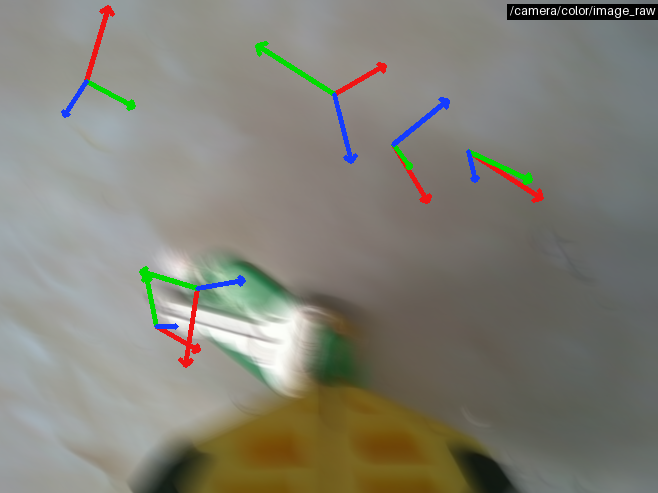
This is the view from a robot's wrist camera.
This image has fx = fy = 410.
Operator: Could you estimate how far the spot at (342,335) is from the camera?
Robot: ~96 millimetres
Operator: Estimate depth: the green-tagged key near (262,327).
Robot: ~101 millimetres
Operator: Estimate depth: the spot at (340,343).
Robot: ~96 millimetres
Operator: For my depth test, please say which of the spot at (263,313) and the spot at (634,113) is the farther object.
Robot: the spot at (263,313)
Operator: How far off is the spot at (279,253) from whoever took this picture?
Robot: ~98 millimetres
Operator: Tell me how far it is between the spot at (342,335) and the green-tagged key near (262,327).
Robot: ~20 millimetres
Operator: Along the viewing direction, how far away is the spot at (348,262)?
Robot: ~95 millimetres
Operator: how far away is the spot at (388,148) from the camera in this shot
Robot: ~89 millimetres
